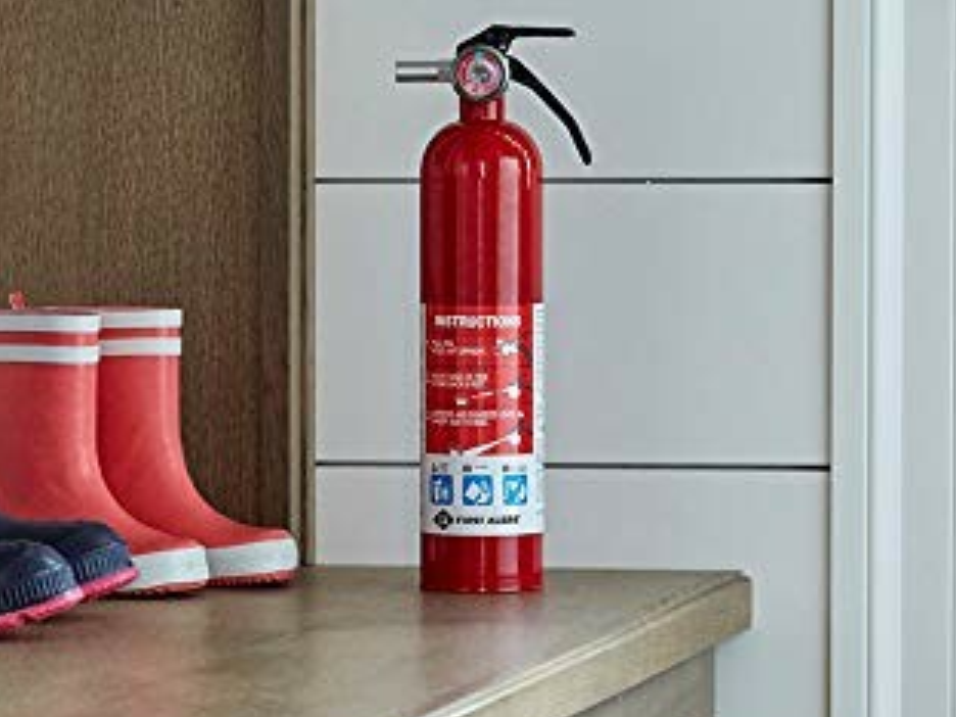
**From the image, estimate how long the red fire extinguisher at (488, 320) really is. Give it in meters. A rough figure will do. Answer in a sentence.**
It measures roughly 0.4 m.

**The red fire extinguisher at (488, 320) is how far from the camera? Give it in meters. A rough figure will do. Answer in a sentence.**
I'd estimate 2.8 m.

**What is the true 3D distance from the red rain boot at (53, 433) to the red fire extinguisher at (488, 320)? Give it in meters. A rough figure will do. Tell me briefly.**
approx 0.3 m

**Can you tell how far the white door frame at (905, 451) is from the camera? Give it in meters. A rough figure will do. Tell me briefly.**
Estimated at 3.1 m.

